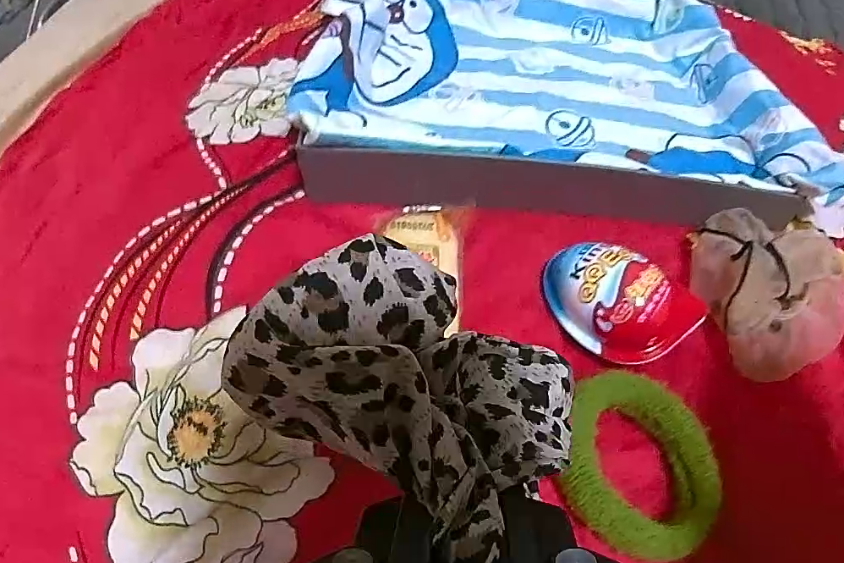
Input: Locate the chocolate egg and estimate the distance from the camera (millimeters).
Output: (x=622, y=300), 219 millimeters
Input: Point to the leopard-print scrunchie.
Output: (x=386, y=355)
